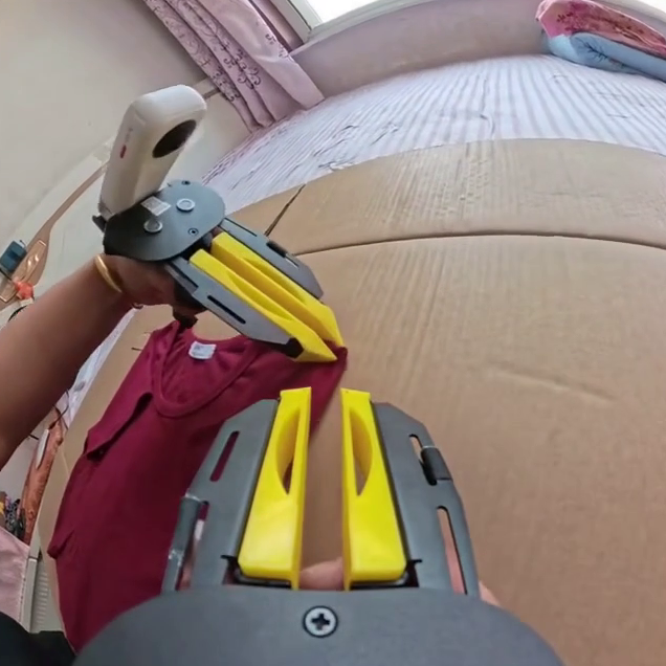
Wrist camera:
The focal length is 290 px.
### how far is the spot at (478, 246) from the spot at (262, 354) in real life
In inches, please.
They're about 13.2 in apart.

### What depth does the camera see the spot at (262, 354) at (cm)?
Somewhere near 41.3 cm.

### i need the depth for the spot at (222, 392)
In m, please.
Its depth is about 0.414 m.

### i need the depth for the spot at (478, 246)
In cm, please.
It's 36.7 cm away.

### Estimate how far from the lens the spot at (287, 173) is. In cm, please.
Somewhere near 116.9 cm.

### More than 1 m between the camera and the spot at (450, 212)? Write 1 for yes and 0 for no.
0

